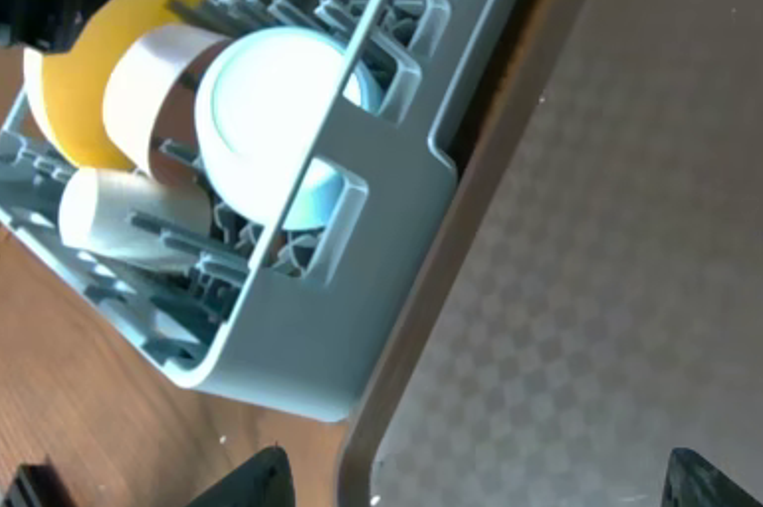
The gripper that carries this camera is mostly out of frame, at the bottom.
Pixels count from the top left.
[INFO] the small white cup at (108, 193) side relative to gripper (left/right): left
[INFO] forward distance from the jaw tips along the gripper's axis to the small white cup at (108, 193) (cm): 35.1
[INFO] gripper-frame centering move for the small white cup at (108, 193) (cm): left 25.3, then down 6.5
